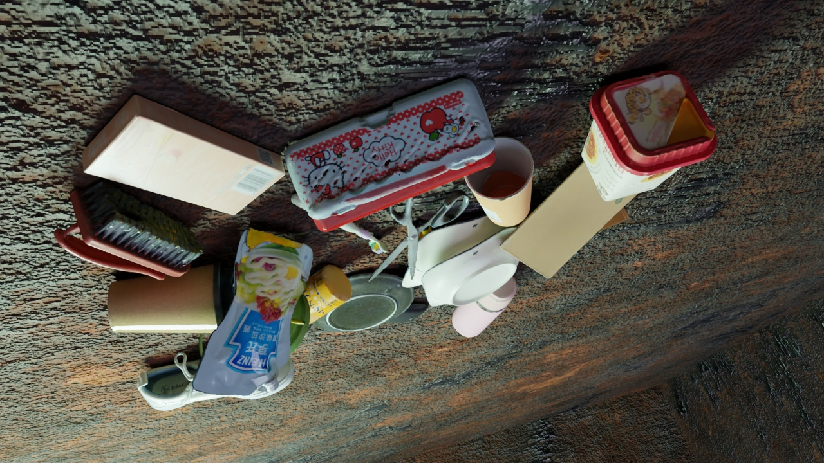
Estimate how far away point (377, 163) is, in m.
0.55
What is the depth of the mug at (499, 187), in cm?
71.7
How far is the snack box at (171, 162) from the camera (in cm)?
54.3
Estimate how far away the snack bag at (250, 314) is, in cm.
69.1
